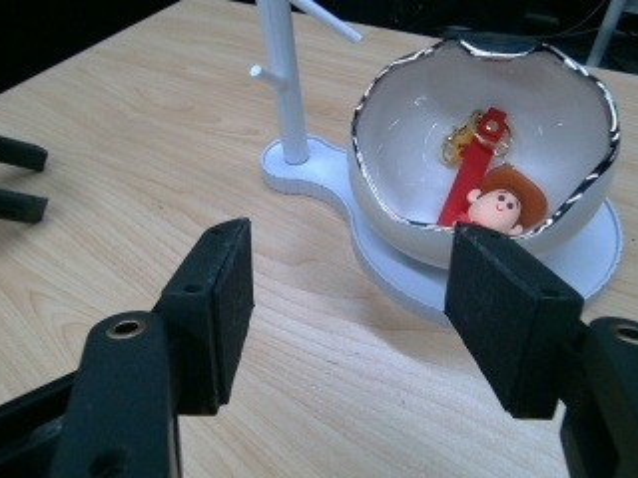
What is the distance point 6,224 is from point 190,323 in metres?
0.364

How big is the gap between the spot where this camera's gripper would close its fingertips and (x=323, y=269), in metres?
0.174

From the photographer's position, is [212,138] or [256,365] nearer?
[256,365]

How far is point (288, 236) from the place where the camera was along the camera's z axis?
30.9 centimetres

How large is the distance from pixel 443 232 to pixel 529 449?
0.362ft

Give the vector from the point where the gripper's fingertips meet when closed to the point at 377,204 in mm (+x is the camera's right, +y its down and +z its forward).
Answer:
(22, -24, 109)

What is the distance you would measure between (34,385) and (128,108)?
0.303 m

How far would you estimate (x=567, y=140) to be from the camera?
0.247 meters

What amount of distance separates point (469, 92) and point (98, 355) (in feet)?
0.907

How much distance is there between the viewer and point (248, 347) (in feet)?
0.835

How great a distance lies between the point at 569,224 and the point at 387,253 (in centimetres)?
10.3

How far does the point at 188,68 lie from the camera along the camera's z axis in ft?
1.633

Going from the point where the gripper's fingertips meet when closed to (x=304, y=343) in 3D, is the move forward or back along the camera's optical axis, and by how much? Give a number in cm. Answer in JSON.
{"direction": "forward", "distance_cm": 14.0}

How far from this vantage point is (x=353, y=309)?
264 mm

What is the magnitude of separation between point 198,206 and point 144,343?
28.8 cm

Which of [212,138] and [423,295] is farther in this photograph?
[212,138]

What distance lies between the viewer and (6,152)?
0.369 metres

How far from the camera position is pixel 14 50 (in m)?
0.740

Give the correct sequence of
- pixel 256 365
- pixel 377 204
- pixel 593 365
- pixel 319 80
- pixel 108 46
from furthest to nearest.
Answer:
pixel 108 46
pixel 319 80
pixel 256 365
pixel 377 204
pixel 593 365

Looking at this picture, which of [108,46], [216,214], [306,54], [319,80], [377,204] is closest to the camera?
[377,204]

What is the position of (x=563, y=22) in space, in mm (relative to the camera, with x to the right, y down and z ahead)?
(985, -873, 1739)

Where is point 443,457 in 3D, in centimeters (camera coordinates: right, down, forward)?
(5.9, 10.4, 20.5)

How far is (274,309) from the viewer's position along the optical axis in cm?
27.0

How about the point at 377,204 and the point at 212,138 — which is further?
the point at 212,138

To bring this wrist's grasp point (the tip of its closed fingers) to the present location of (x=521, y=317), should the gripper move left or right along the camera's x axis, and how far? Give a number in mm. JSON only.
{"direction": "right", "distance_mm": 27}

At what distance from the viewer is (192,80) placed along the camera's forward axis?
0.477m

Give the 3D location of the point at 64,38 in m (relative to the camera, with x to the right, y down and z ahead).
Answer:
(-0.471, -0.372, 0.795)
